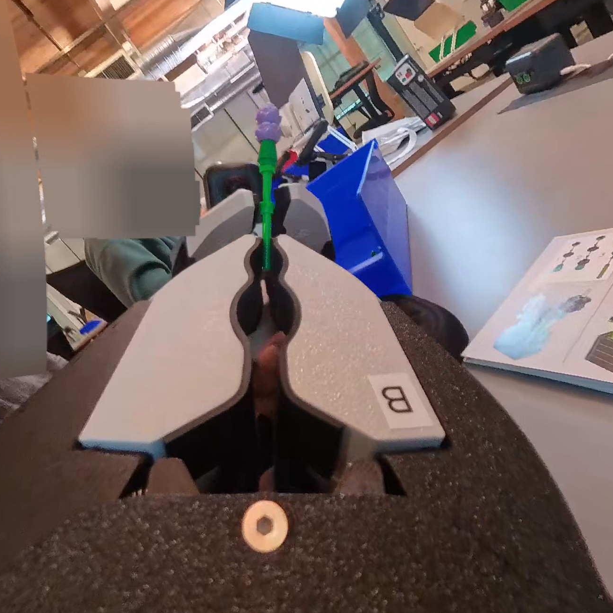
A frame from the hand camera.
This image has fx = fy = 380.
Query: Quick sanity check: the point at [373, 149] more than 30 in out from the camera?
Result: No
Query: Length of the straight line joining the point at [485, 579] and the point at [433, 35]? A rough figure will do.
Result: About 127 in
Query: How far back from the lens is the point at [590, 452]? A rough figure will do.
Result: About 7 in
